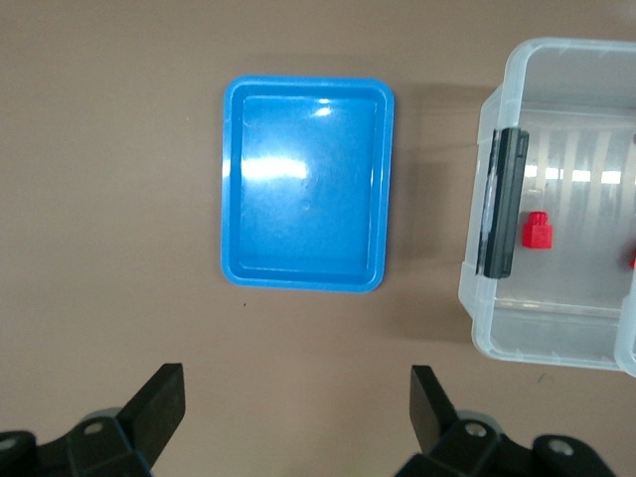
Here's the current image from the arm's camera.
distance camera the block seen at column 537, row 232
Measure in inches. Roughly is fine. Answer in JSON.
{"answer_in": 23}
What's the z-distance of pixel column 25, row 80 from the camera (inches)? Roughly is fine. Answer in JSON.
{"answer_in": 25}
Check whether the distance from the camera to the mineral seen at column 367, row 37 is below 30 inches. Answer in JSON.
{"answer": null}
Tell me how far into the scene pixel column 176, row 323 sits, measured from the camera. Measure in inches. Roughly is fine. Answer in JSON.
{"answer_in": 27}
